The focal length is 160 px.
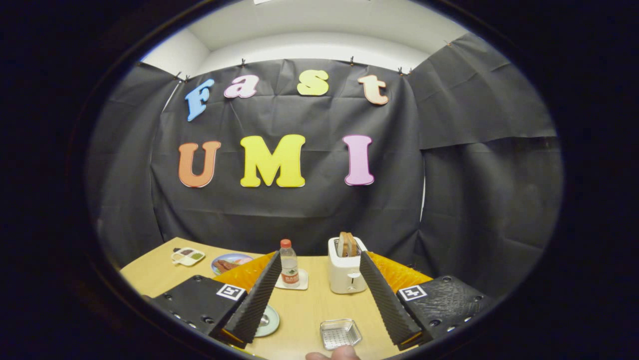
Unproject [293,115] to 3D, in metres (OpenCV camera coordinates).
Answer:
(-0.172, -0.426, 0.813)

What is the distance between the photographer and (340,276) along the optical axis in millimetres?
385

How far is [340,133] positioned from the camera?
857 millimetres

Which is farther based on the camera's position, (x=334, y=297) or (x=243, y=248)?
(x=243, y=248)

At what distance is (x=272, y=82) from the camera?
30.98 inches

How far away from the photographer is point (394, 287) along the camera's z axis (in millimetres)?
73

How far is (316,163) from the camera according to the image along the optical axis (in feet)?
2.731

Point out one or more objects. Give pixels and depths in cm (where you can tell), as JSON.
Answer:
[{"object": "small pale green plate", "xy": [271, 324]}, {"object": "water bottle", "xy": [289, 264]}, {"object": "white toaster", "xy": [346, 274], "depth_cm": 38.1}, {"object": "wooden table", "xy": [309, 305]}, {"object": "small compartment tray", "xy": [188, 256]}, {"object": "shallow wire cutlery holder", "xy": [340, 333]}]

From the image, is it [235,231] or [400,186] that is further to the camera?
[400,186]

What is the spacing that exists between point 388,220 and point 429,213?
0.902ft

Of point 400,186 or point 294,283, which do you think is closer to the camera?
point 294,283

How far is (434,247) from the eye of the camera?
0.704m

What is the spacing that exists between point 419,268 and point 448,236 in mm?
330

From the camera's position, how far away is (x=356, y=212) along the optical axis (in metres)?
0.863

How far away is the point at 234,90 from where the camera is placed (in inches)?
29.11

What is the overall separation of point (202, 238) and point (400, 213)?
4.020ft

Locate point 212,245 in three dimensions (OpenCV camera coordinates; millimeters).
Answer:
(-679, 436, 723)

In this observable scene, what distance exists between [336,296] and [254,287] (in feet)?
1.579
